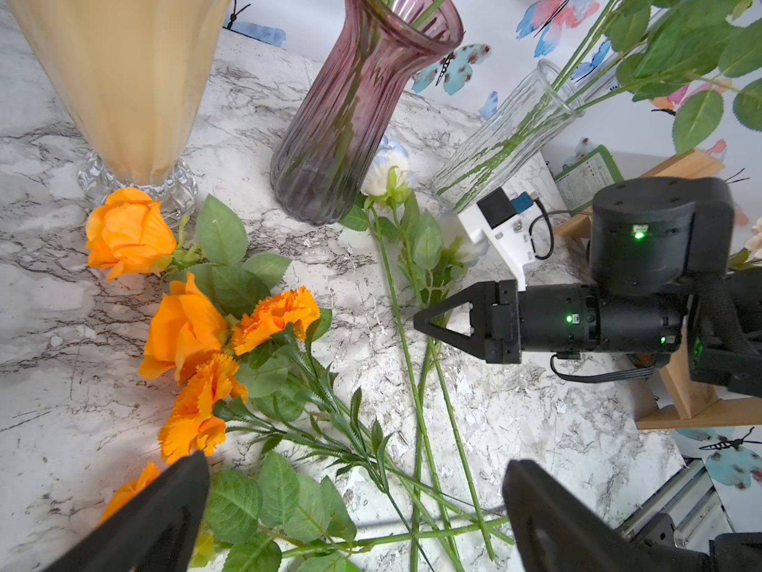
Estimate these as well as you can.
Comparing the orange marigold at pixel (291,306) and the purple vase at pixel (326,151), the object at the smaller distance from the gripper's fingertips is the orange marigold.
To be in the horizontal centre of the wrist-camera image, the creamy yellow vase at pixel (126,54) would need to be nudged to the right.
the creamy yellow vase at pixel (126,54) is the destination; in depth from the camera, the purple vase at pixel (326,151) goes closer
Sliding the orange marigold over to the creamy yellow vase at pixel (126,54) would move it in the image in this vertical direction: up.
